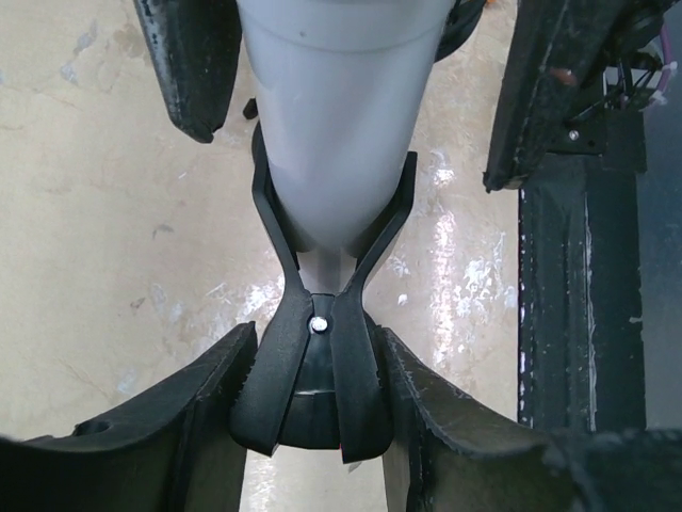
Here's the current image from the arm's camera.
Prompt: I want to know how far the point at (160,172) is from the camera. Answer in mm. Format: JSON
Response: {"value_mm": 436}

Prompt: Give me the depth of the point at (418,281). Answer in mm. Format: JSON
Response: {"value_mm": 424}

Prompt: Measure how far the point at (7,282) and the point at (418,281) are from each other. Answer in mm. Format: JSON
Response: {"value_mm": 373}

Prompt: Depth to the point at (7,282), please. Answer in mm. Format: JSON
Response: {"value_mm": 409}

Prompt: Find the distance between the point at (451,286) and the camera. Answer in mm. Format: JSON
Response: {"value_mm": 425}

